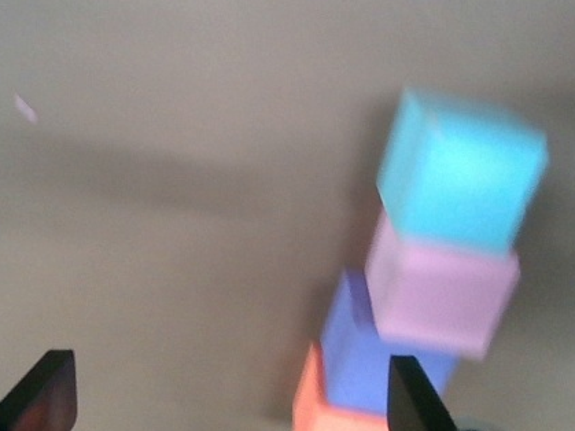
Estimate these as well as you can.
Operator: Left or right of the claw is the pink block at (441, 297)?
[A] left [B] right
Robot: B
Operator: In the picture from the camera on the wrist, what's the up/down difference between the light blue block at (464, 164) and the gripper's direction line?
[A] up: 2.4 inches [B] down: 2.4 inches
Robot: A
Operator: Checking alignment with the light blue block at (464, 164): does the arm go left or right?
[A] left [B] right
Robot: B
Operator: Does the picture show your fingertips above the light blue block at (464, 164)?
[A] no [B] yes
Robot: A
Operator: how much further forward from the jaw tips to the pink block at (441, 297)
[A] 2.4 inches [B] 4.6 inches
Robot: B
